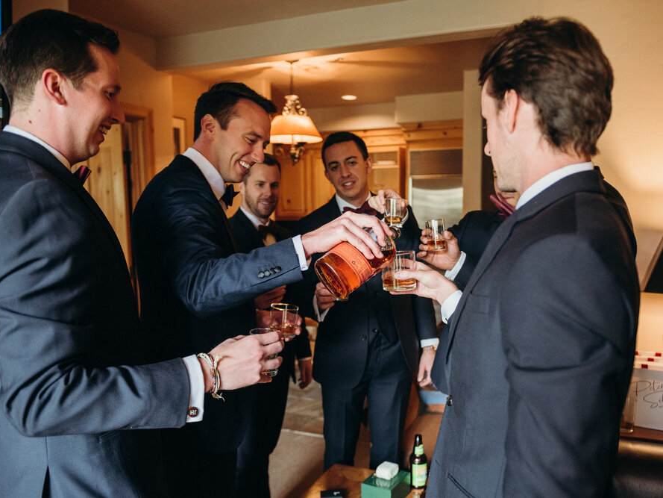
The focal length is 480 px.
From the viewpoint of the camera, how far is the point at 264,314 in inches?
61.8

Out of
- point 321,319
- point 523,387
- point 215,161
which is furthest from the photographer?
point 321,319

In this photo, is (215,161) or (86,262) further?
(215,161)

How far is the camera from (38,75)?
969 millimetres

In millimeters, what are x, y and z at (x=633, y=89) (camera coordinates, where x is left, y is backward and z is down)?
(-1643, -2629, -864)

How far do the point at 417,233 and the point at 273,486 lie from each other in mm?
1725

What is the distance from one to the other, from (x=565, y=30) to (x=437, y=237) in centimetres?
98

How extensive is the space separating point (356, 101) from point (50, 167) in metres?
6.20

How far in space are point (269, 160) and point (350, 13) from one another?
140 cm

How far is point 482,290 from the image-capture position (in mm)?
899

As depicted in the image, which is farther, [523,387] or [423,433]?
[423,433]

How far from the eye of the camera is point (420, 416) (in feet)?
9.91

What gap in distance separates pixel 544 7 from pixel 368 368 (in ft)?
7.77

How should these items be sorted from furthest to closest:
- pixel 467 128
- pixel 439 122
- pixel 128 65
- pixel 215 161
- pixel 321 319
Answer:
pixel 439 122
pixel 467 128
pixel 128 65
pixel 321 319
pixel 215 161

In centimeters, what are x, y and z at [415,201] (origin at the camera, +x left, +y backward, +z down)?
(-114, -656, -65)

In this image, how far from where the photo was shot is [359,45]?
3.57 m

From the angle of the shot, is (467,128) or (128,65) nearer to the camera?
(128,65)

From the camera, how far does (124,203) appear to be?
408 centimetres

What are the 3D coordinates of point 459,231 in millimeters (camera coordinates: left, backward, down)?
(-679, -2558, -91)

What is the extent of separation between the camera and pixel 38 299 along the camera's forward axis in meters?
0.84

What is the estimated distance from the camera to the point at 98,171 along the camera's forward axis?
4.17 meters

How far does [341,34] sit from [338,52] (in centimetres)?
19

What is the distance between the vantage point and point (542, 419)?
75 centimetres
